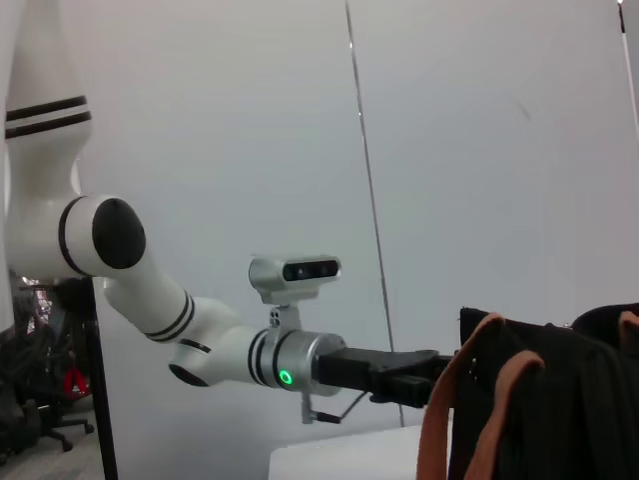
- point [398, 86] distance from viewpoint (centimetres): 94
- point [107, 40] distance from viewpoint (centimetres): 91
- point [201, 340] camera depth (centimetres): 69
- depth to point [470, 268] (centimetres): 94
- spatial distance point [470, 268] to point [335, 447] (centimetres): 34
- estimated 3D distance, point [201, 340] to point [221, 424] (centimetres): 27
